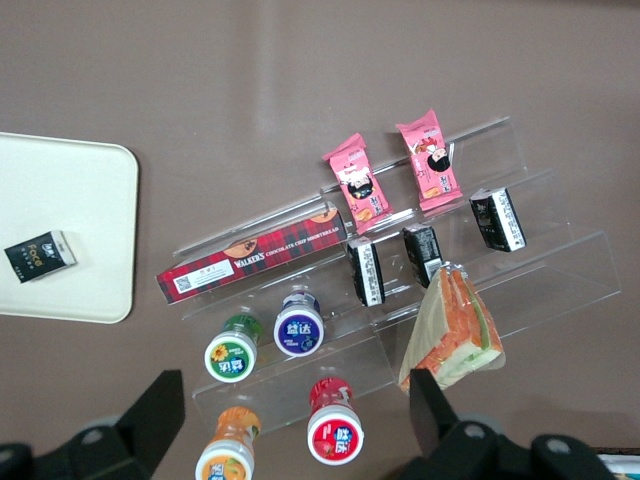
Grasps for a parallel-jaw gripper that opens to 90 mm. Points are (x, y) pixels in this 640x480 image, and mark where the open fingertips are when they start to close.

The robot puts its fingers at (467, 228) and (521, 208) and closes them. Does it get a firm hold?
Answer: Yes

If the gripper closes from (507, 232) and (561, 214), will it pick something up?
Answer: No

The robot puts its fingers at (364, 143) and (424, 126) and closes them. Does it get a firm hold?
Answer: No

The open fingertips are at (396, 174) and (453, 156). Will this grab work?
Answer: Yes

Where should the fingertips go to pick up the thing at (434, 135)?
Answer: [[395, 173], [453, 151]]

